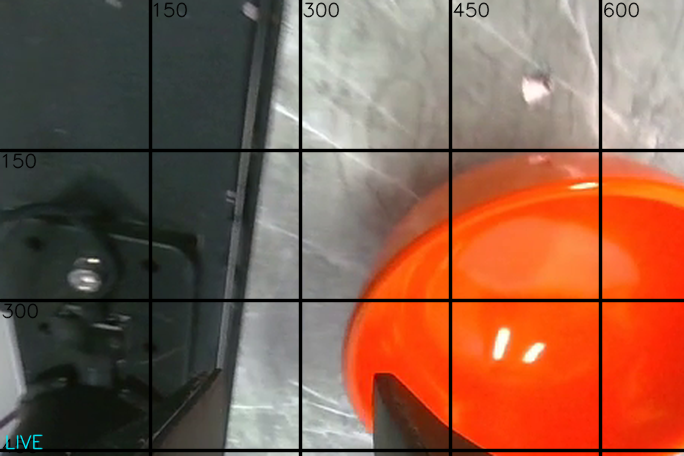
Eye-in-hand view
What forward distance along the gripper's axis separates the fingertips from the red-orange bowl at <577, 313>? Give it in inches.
1.6 in.
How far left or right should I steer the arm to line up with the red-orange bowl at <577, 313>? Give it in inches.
Right 3.5 in.
